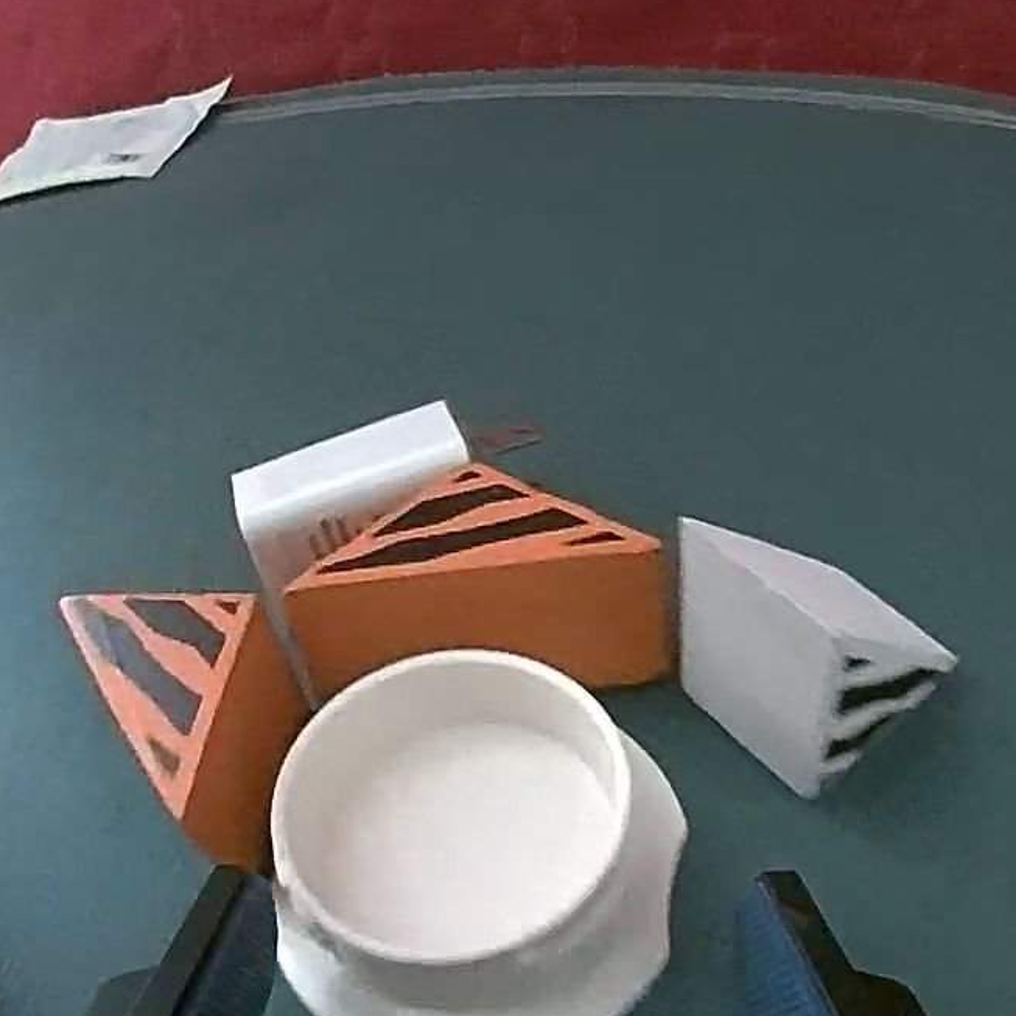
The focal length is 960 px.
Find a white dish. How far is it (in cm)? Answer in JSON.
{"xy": [475, 847], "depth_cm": 13.2}
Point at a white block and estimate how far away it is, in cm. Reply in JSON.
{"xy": [794, 657], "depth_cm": 12.8}
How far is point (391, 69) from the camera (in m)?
0.46
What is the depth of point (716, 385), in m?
0.22
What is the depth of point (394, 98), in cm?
41.8
